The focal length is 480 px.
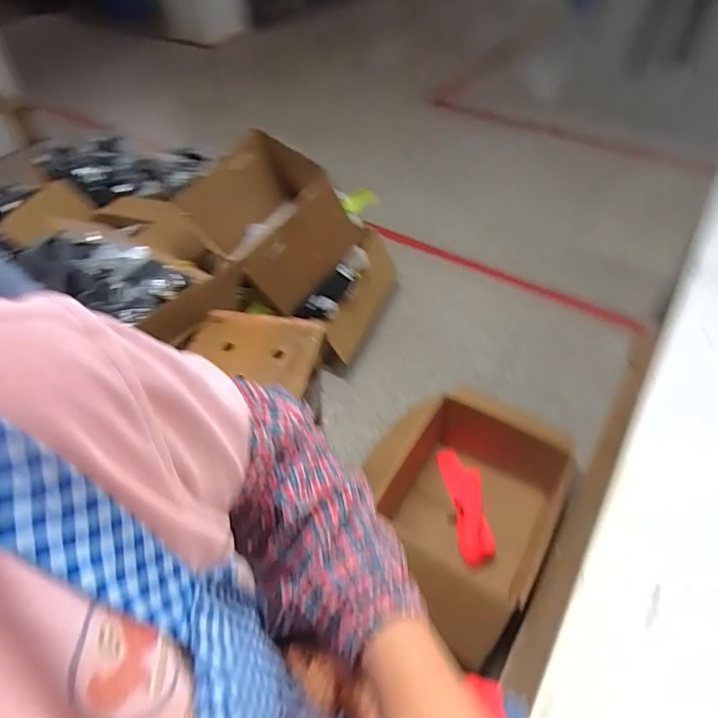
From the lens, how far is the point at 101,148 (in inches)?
77.87

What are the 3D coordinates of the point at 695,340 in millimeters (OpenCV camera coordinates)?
(482, -26, 693)

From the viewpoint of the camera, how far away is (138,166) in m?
1.92

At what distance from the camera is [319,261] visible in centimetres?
162.6

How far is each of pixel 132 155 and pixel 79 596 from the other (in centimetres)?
216.8

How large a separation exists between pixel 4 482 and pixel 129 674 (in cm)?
7.7

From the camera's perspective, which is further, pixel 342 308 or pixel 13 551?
pixel 342 308

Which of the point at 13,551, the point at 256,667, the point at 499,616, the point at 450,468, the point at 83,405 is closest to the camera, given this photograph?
the point at 13,551

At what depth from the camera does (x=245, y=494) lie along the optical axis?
1.004 feet

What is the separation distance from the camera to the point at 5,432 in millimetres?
151

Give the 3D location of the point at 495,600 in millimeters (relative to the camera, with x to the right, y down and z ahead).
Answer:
(317, 560, 1120)

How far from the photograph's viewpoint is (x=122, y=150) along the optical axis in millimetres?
1956

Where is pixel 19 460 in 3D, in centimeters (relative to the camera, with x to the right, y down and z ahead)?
(-10.8, 3.2, 15.3)

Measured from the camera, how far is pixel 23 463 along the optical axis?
0.506ft

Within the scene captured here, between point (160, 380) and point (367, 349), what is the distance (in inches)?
53.62

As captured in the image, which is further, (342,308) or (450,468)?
(342,308)

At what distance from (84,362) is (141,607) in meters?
0.09

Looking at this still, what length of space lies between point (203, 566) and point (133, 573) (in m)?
0.04

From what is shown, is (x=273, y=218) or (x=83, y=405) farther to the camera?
(x=273, y=218)

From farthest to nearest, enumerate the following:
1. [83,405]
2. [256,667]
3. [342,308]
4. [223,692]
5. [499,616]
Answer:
[342,308] > [499,616] > [256,667] > [223,692] > [83,405]

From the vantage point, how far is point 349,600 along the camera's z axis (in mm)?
265

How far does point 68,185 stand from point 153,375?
5.998ft

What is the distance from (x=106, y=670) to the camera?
0.16 metres
